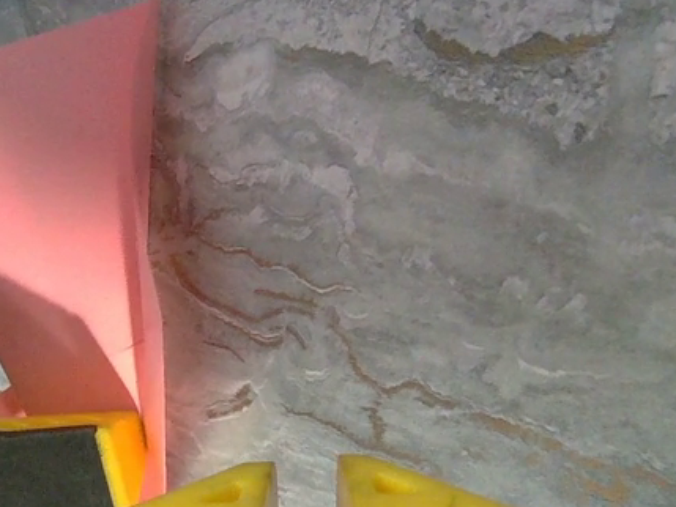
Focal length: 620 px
Q1. Is it the case that the surface at (x=130, y=70) is closer to the camera than the surface at (x=675, y=247)? Write 1 for yes and 0 for no.
A1. 0

Q2. Which is nearer to us in this shot, the surface at (x=604, y=361) or the surface at (x=196, y=266)?
A2. The surface at (x=604, y=361)

Q3. depth check: the surface at (x=238, y=79) vs the surface at (x=356, y=155), which is farther
A3. The surface at (x=238, y=79)

Q4. Give an estimate of the distance between the surface at (x=675, y=247) and the surface at (x=196, y=266).
A4. ~12.8 cm

Q5. how about the surface at (x=533, y=109), is it farther than 6 cm from the camera
Write 1 for yes and 0 for no.
A5. 1

Q6. Judging from the image, how far is the surface at (x=130, y=70) from the surface at (x=604, y=361)?
A6. ~15.5 cm

